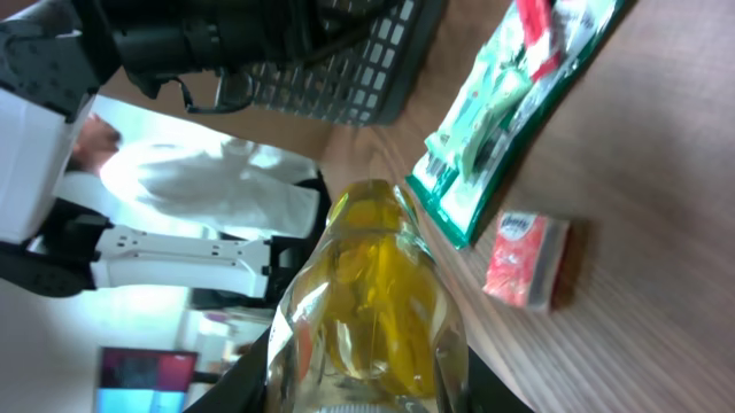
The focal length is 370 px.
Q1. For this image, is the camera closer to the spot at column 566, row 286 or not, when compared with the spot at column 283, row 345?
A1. nope

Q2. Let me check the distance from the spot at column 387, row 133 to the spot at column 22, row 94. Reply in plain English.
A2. Estimated: 18.8 inches.

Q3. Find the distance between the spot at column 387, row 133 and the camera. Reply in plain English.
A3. 25.5 inches, roughly.

